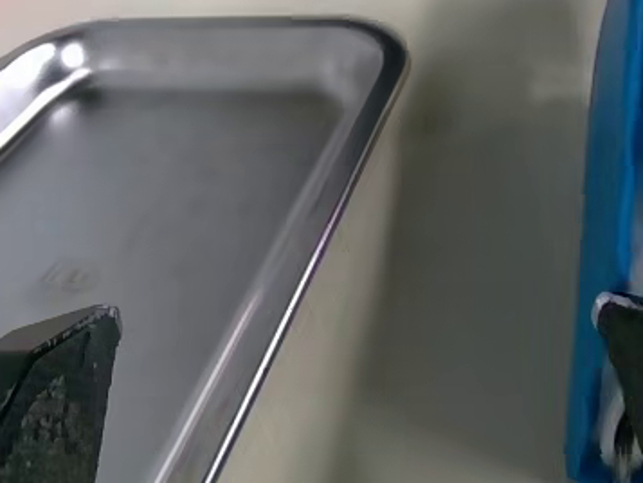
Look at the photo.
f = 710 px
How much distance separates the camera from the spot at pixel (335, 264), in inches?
That's 9.3 in.
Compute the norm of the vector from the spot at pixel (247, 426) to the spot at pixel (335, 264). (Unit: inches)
Best guess: 2.5 in.
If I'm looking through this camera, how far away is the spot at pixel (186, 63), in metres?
Maybe 0.341 m.
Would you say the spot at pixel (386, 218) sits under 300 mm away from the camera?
Yes.
